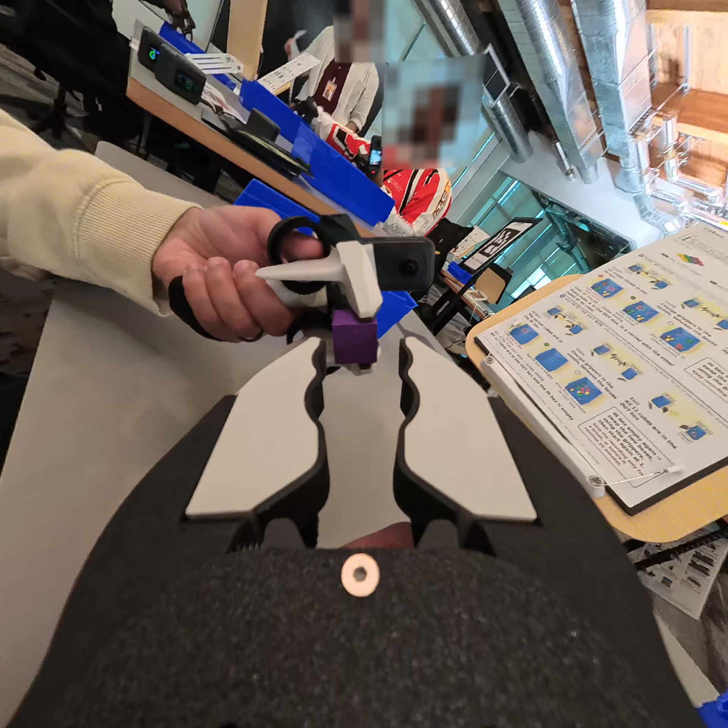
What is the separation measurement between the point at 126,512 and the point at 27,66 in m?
3.896

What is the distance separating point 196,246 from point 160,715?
0.246 metres

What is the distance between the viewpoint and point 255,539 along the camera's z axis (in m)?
0.064

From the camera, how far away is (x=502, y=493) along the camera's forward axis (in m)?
0.066

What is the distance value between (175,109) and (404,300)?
20.66 inches

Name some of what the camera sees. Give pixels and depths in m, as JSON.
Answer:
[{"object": "purple cube", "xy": [354, 342], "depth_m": 0.139}, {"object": "instruction board", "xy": [611, 373], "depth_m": 0.404}, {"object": "blue box", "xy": [391, 309], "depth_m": 0.549}]

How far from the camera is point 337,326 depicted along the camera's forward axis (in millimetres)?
134

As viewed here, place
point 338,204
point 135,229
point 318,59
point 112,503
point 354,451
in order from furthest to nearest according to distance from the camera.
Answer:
1. point 318,59
2. point 338,204
3. point 354,451
4. point 135,229
5. point 112,503

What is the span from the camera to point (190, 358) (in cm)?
29.3

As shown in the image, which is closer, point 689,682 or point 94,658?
point 94,658

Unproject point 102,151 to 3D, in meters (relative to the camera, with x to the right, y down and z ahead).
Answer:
(-0.408, -0.333, 0.477)

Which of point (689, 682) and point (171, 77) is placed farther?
point (171, 77)

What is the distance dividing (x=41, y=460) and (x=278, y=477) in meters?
0.200

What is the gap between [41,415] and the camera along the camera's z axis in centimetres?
19.0

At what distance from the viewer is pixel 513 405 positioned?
0.424 meters

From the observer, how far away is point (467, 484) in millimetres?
68

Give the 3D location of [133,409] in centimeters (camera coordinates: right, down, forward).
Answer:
(-17.2, 3.4, 22.7)

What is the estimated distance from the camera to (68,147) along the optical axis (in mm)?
1697
